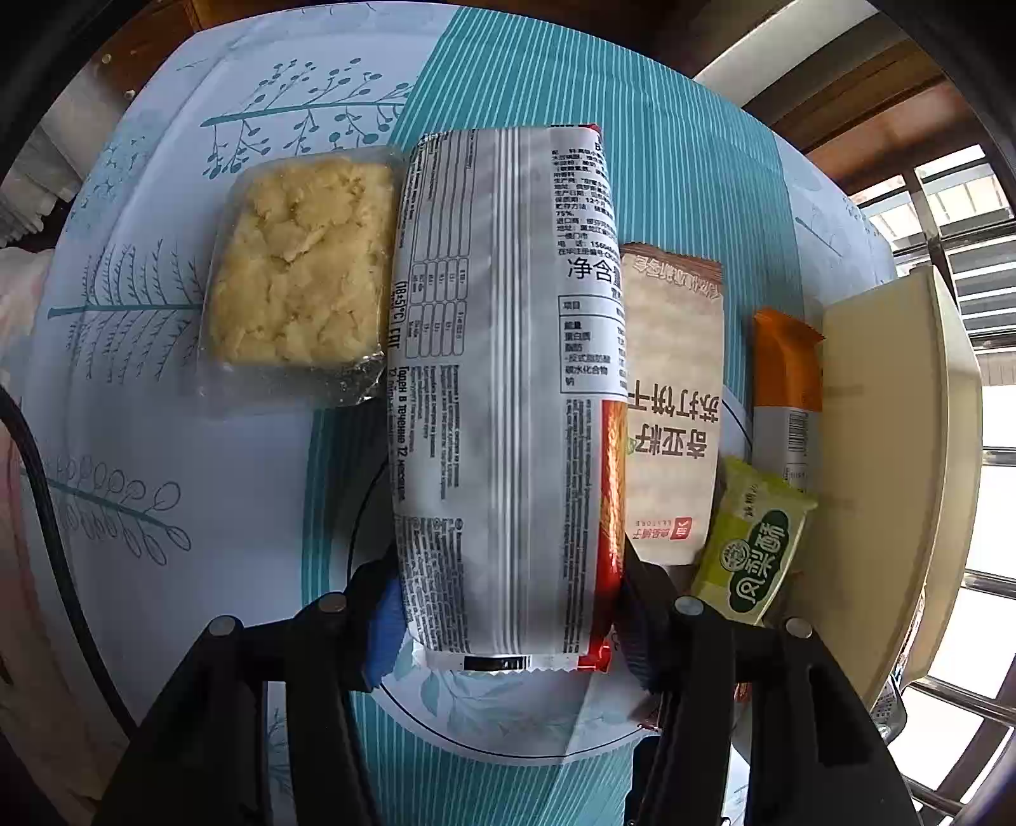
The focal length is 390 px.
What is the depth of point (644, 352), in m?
0.132
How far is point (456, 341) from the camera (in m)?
0.088
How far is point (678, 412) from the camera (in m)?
0.136
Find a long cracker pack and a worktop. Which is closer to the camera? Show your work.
Long cracker pack: pixel (502, 382), depth ≈ 8.6 cm
Worktop: pixel (191, 509), depth ≈ 11.3 cm
Comparison: 8.6 < 11.3
Closer to the camera: long cracker pack
